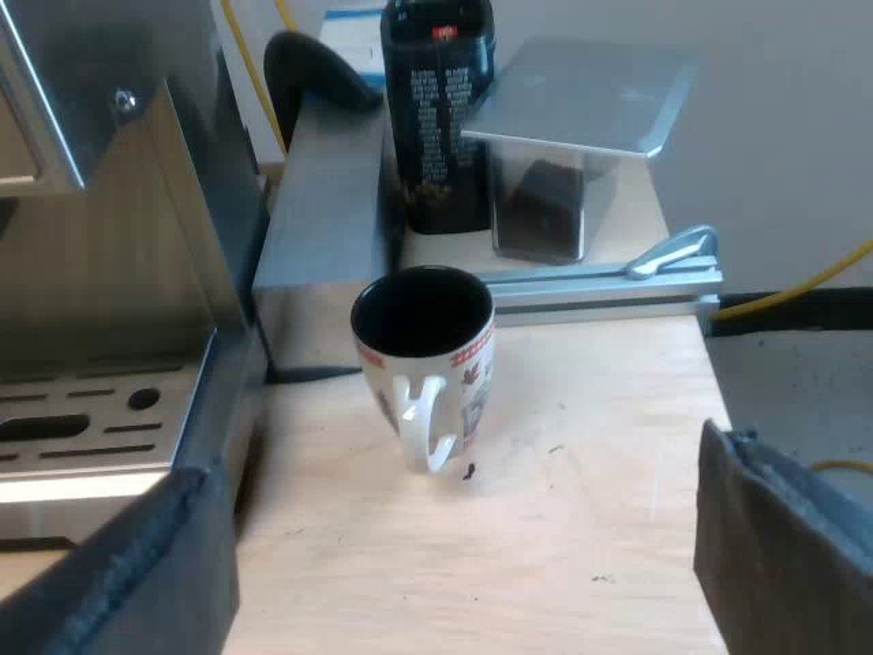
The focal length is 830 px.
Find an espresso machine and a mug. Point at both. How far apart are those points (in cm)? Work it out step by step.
Espresso machine: at (134, 219), depth ≈ 48.6 cm
Mug: at (423, 321), depth ≈ 51.1 cm
Difference across the image ≈ 17.6 cm
Depth difference = 51.1 - 48.6 = 2.5 cm
Total distance = √(difference across the image² + depth difference²) = √(17.6² + 2.5²) = 17.8 cm
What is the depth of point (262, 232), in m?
0.599
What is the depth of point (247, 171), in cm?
57.5
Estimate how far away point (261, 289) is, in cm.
53.7
